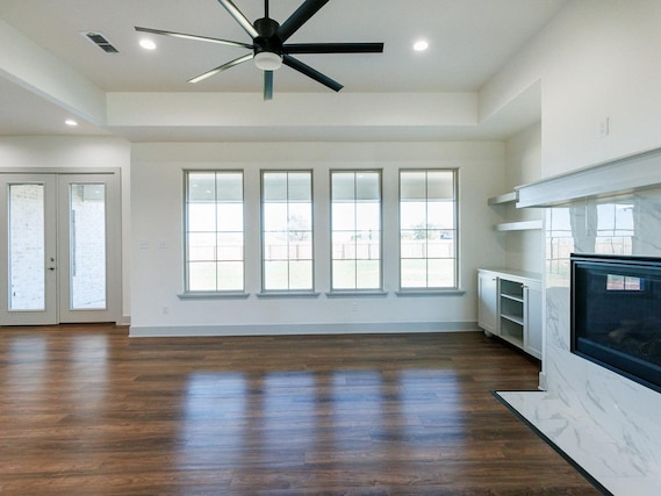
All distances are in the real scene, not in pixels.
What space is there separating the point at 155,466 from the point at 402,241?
403 cm

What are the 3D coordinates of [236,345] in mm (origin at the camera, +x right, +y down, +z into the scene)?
(-1221, 1275, 4808)

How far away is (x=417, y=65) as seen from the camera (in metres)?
3.83

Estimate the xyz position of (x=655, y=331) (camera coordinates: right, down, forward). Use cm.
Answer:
(198, 51, 214)

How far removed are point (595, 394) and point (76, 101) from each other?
5.59 metres

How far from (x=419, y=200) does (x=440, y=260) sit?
0.95 metres

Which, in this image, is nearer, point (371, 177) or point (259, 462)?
point (259, 462)

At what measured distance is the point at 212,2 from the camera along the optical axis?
2.91 m

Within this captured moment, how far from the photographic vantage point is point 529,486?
6.45ft

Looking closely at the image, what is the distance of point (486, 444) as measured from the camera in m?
2.37

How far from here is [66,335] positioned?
5.49 metres

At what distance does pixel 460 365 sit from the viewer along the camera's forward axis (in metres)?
3.86

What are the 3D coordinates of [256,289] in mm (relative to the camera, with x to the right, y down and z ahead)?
(-1070, 607, 5330)

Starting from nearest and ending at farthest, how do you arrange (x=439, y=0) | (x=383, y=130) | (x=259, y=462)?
(x=259, y=462) < (x=439, y=0) < (x=383, y=130)

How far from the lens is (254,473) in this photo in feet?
7.08

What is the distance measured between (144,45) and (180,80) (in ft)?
2.50

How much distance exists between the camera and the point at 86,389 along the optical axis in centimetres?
345

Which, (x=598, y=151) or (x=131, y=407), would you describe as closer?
(x=598, y=151)

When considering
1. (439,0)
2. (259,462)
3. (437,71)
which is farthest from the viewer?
(437,71)

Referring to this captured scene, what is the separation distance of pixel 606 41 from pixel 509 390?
2.82 meters

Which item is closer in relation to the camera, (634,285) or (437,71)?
(634,285)

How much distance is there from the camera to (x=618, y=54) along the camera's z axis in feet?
7.65

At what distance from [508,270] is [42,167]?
24.0ft
